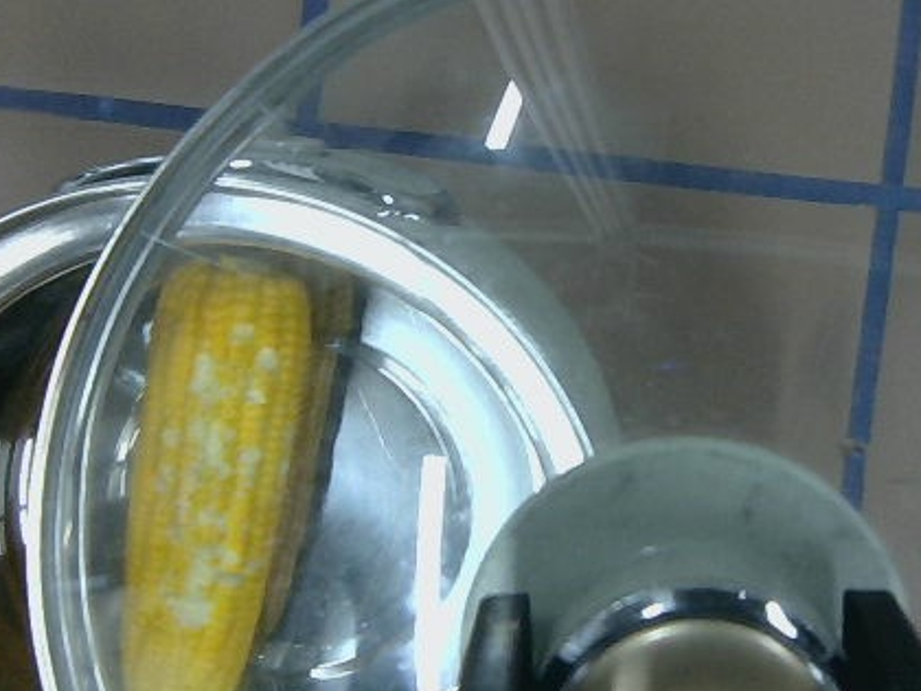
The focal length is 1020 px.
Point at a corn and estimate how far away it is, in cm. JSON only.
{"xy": [222, 433], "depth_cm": 32.8}
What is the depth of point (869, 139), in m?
0.42
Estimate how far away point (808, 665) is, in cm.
14.0
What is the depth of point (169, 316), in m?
0.33
